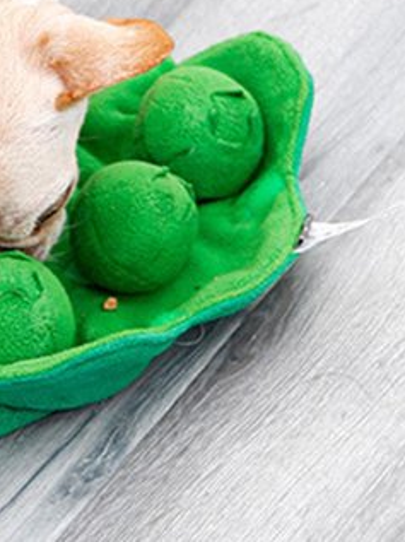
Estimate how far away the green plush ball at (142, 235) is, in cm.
169.2
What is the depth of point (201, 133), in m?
1.74
